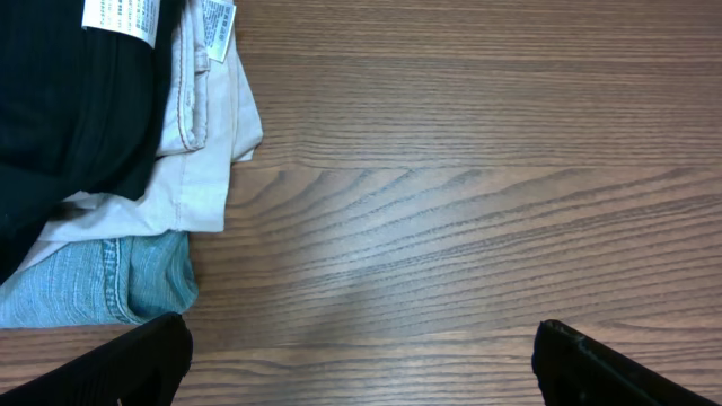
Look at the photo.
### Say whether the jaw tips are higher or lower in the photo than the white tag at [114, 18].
Lower.

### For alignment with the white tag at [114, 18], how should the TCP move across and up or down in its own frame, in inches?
Left: 4.4 inches, up: 3.0 inches.

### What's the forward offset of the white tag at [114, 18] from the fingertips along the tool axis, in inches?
4.4 inches.

